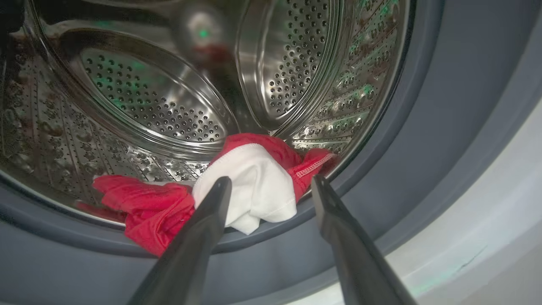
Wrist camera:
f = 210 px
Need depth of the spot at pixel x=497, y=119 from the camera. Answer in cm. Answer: Maybe 6.9 cm.
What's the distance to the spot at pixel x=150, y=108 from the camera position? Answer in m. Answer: The spot at pixel x=150, y=108 sits about 0.377 m away.
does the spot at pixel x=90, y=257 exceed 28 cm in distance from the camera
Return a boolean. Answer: false
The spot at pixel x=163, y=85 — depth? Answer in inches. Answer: It's about 14.2 in away.
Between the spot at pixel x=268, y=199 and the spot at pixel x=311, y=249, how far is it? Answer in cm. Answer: roughly 4.6 cm
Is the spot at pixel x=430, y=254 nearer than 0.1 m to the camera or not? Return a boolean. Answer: false
